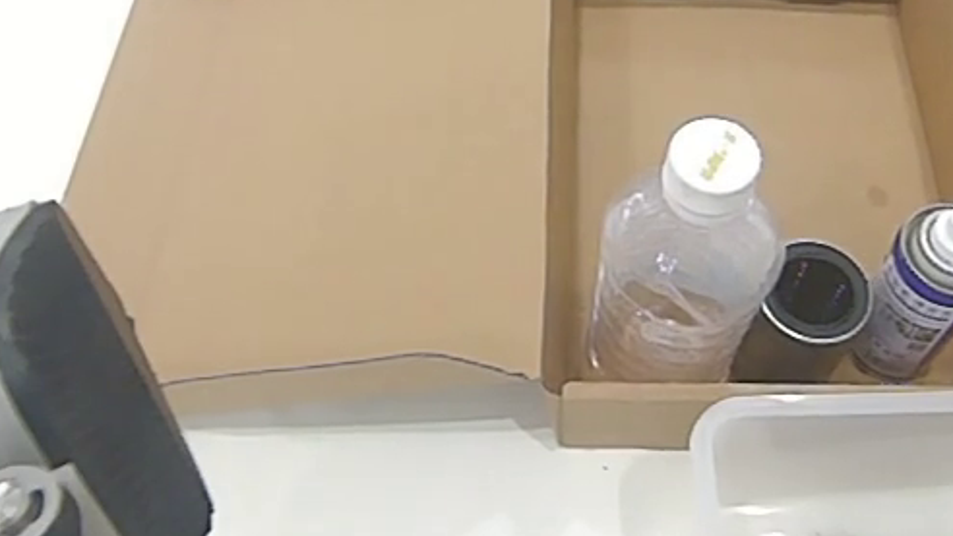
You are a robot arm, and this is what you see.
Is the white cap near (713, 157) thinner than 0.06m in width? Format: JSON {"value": true}
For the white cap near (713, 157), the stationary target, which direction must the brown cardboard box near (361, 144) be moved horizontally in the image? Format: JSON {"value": "right"}
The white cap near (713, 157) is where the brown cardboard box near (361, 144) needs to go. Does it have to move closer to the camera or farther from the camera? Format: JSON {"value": "closer"}
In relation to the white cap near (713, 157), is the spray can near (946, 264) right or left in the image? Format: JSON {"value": "right"}
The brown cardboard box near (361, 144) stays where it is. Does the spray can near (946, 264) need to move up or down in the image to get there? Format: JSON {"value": "up"}
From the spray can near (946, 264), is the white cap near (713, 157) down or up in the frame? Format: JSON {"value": "up"}
